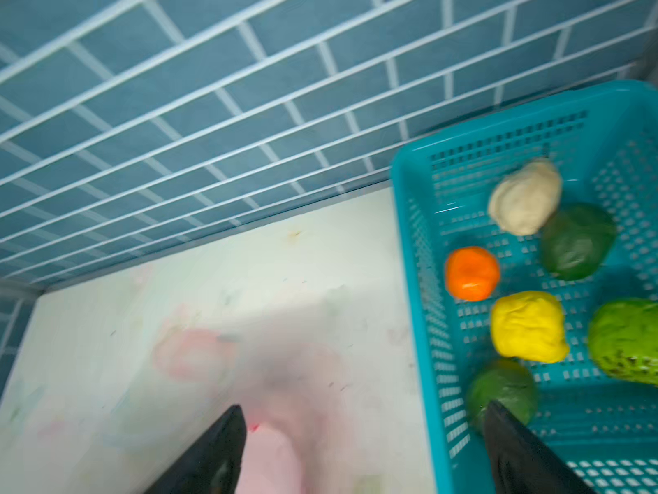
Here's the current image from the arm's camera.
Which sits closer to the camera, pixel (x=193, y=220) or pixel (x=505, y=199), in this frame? pixel (x=505, y=199)
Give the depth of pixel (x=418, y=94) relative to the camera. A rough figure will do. approximately 34 cm
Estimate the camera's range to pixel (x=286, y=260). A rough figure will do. approximately 47 cm
